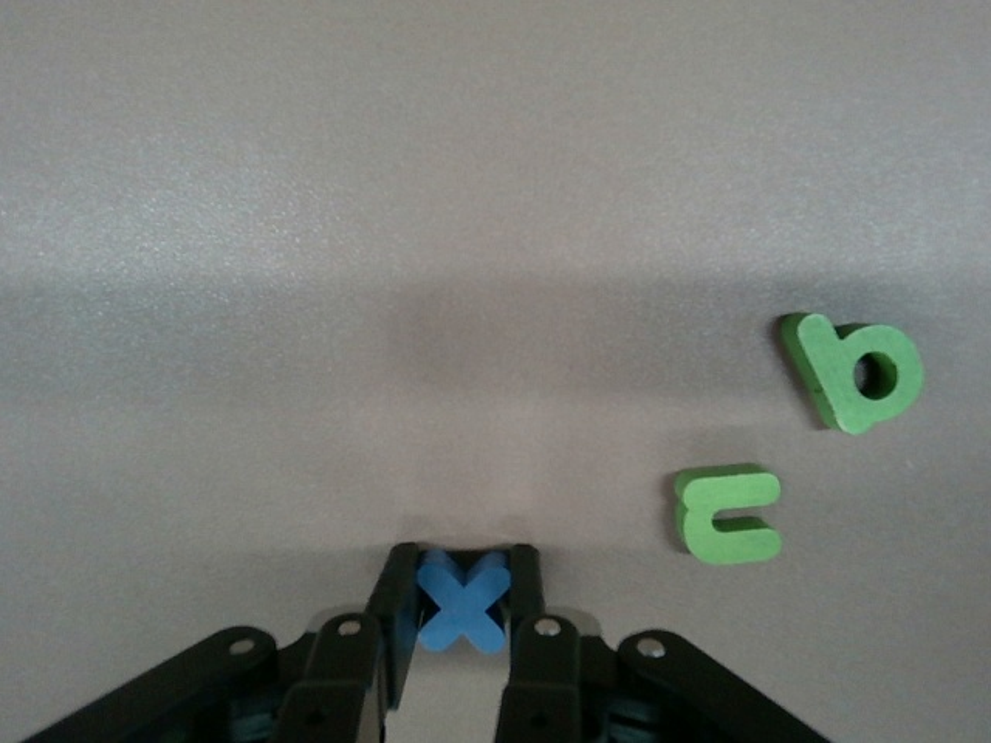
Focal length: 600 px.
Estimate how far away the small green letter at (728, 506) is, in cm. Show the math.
True span ≈ 2.4 cm
Edge pixels: (726, 467), (731, 563)
Span in pixels = √((731 − 726)² + (563 − 467)²) = 96 px
Depth = focal length × true span / span in pixels = 600 × 2.4 / 96 = 15.0 cm
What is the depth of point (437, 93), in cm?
13.9
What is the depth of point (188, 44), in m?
0.137
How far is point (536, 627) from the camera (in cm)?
11.8
